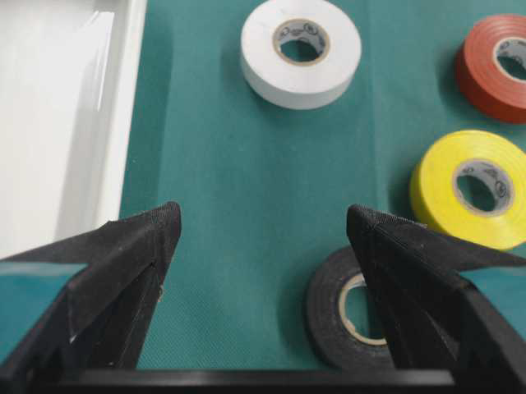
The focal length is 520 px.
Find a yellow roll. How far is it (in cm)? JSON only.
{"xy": [481, 155], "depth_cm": 30.4}
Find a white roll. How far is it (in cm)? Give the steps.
Pixel: (294, 85)
Endpoints: (241, 54), (360, 54)
Size in the image = 360 - 241 = 119 px
Actual size: about 7.4 cm
Distance = focal length * actual size / size in the image = 520 * 7.4 / 119 = 32.3 cm
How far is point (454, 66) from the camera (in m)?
0.349
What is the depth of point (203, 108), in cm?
32.3
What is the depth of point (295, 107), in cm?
32.6
